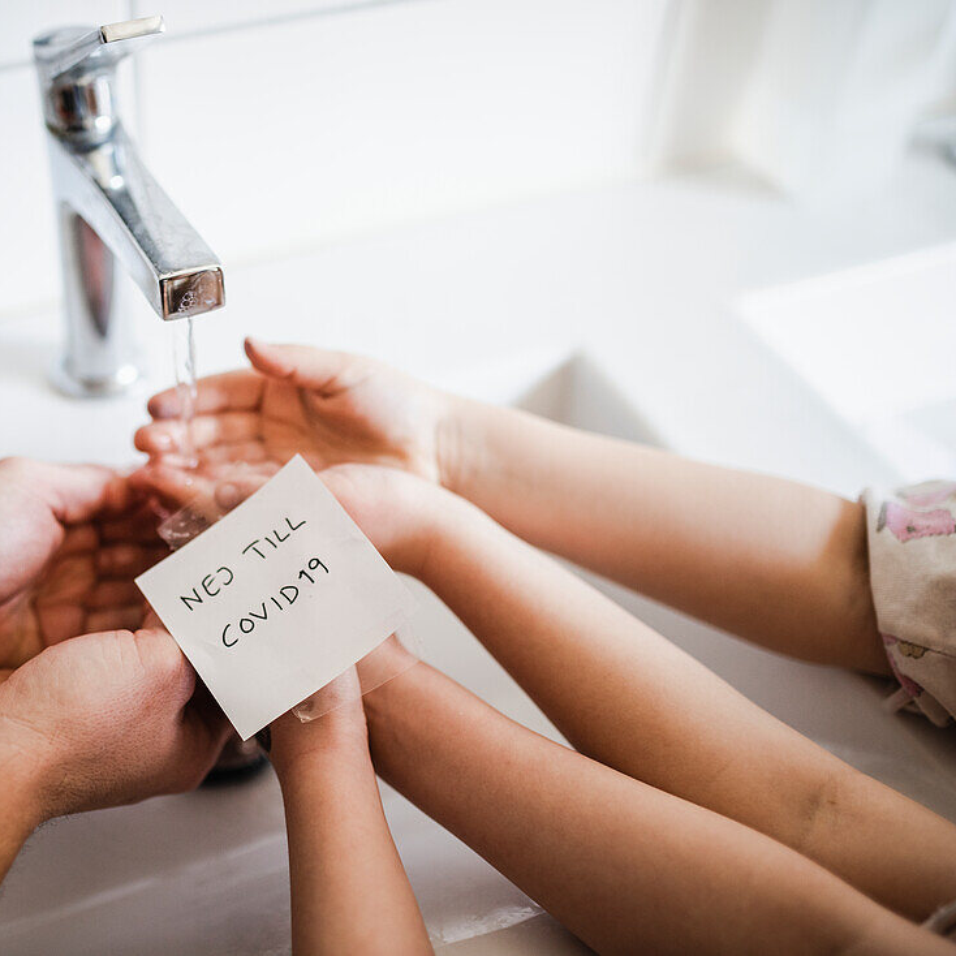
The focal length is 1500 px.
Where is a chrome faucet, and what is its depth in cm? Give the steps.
Position in the image: (111, 212)
Edges: (85, 29), (134, 382)
Apparent size = √((134 − 85)² + (382 − 29)²) = 356 px
True size ≈ 14.3 cm
Distance = focal length × true size ÷ apparent size = 1500 × 14.3 ÷ 356 = 60.3 cm
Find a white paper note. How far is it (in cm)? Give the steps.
Position in the image: (278, 598)
Edges: (197, 672), (354, 524)
Apparent size = √((354 − 197)² + (672 − 524)²) = 216 px
True size ≈ 8.3 cm
Distance = focal length × true size ÷ apparent size = 1500 × 8.3 ÷ 216 = 57.6 cm
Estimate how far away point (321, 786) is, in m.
0.56
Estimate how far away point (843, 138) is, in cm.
79.8
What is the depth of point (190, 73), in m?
0.70
